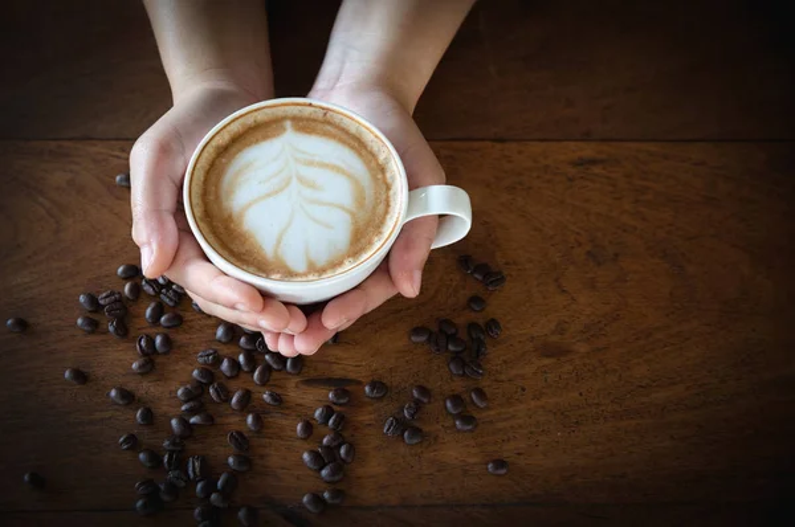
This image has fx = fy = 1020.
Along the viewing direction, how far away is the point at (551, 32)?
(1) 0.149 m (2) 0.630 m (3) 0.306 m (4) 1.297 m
(2) 0.630 m
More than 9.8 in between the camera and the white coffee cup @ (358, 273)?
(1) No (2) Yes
(2) Yes
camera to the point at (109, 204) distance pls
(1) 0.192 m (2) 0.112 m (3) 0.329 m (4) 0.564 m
(4) 0.564 m
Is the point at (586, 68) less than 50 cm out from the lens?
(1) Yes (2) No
(2) No
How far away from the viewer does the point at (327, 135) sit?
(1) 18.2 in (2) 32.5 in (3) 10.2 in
(1) 18.2 in
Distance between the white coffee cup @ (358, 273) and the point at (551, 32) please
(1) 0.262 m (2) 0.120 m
(1) 0.262 m
